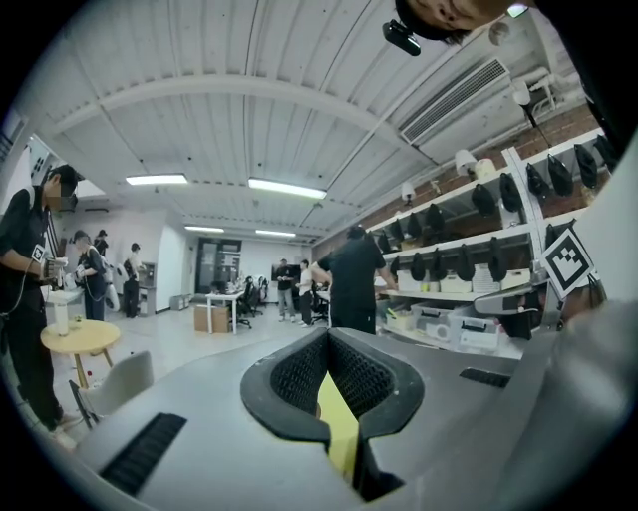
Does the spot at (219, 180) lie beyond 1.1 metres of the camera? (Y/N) Y
